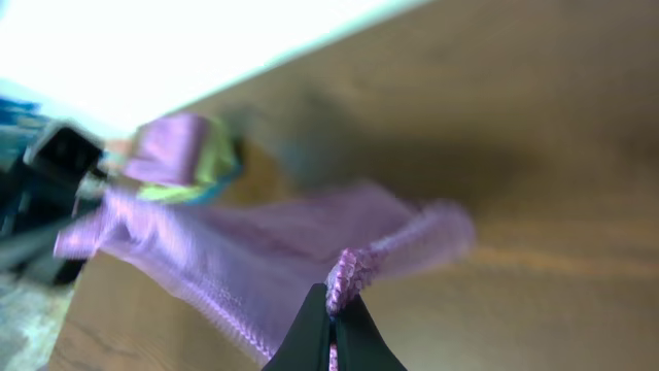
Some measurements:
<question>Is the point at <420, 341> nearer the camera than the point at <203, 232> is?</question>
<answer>No</answer>
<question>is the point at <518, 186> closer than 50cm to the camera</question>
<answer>Yes</answer>
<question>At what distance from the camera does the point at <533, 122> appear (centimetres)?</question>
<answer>29cm</answer>
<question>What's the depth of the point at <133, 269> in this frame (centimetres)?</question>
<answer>67cm</answer>
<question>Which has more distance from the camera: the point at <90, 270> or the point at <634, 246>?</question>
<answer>The point at <90, 270></answer>
